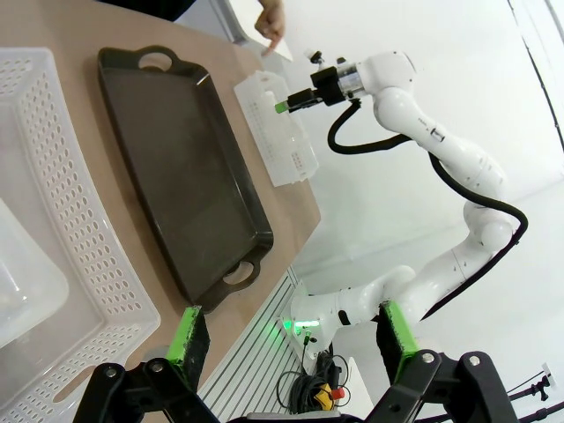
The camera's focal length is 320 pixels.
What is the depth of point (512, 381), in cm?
152.4
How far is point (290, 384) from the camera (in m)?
0.880
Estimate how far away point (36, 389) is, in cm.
19.0
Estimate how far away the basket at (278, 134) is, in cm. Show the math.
Actual span ≈ 27.3 cm
Opposite edges: (254, 74), (298, 181)
Span in pixels = √((298 - 254)² + (181 - 74)²) = 116 px
Distance from the camera = focal length · actual span / span in pixels = 320 · 27.3 / 116 = 75.3 cm
